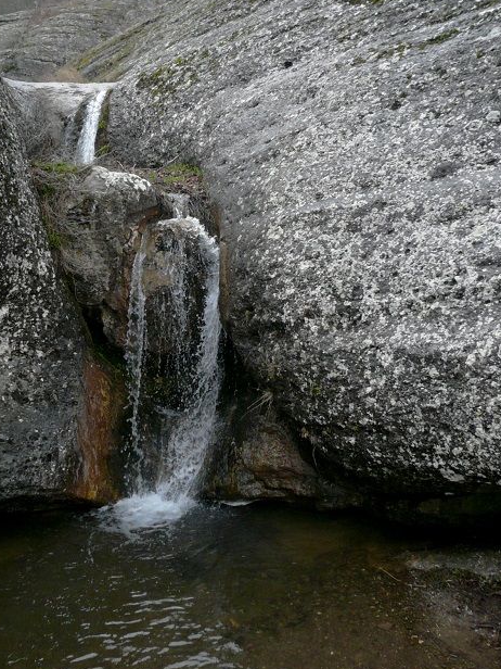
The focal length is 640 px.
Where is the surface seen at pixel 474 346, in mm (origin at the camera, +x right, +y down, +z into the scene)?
(2007, 96, 5911)

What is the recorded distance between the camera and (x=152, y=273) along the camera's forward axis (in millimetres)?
8211

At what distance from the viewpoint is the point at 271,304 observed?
289 inches

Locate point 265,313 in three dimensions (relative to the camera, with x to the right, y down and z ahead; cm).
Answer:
(16, -26, 741)

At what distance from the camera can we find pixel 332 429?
263 inches

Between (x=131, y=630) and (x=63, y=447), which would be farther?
(x=63, y=447)

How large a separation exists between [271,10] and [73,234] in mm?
5633

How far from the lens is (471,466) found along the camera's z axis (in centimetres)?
584

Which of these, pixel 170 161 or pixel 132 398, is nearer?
pixel 132 398

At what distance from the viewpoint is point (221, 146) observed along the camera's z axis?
925 cm

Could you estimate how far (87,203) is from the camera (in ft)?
26.8

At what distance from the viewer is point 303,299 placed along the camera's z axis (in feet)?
23.2

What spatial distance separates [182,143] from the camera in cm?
989

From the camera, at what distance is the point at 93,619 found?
232 inches

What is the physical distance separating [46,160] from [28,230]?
160 inches

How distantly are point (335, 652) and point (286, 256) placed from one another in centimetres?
395

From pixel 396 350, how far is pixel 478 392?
33.8 inches

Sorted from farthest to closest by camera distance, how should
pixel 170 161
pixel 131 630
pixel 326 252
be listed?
1. pixel 170 161
2. pixel 326 252
3. pixel 131 630

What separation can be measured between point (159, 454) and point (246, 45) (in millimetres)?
6686

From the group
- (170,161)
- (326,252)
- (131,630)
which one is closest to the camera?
(131,630)

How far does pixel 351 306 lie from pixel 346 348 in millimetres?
440

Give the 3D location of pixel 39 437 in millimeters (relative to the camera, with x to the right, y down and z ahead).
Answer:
(-2257, 1080, 6914)

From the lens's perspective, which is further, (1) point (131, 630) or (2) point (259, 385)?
(2) point (259, 385)
